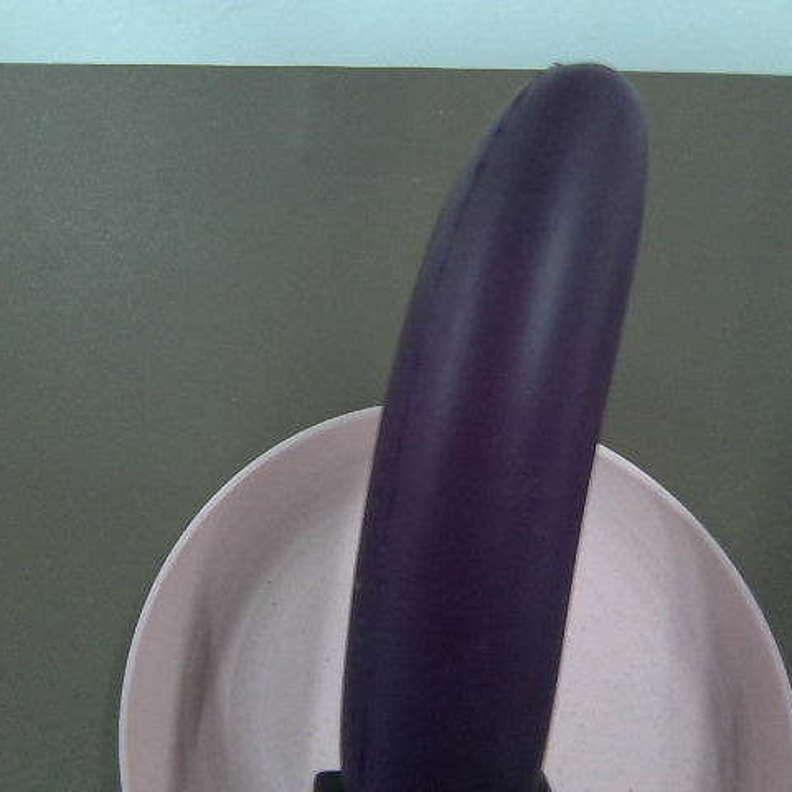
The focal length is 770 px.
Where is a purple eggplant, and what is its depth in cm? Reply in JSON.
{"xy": [487, 438], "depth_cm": 8.8}
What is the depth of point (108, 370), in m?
0.304
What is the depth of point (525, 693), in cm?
9.2
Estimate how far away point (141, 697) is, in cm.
24.8
